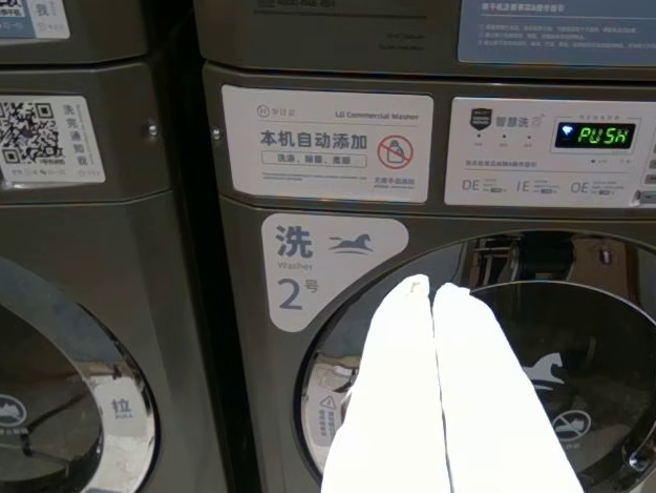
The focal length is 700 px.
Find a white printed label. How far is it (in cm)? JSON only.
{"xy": [322, 145], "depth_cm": 63.9}
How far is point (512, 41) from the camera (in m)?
0.571
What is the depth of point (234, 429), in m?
1.001
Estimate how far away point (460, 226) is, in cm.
68.8
